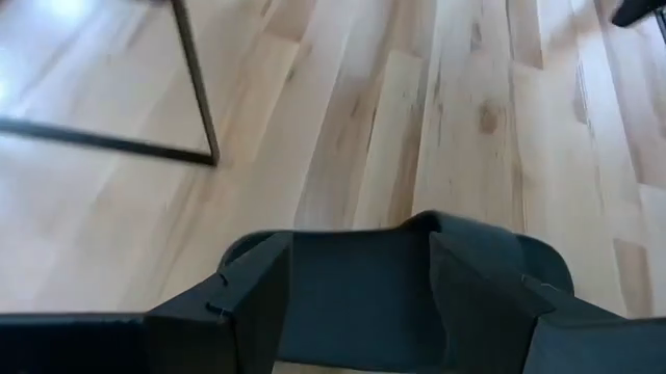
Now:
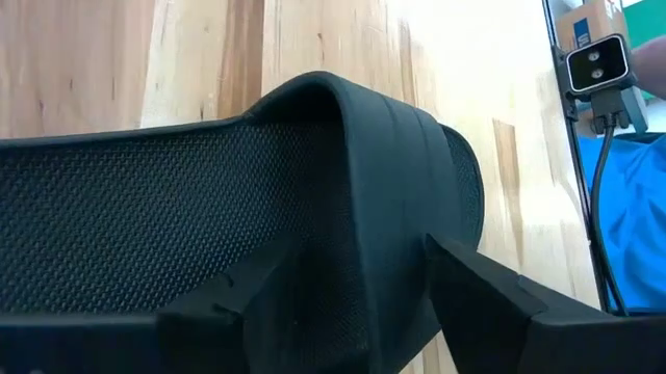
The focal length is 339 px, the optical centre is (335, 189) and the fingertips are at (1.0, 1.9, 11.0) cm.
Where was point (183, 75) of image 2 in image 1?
[373, 202]
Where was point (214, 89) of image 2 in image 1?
[387, 208]
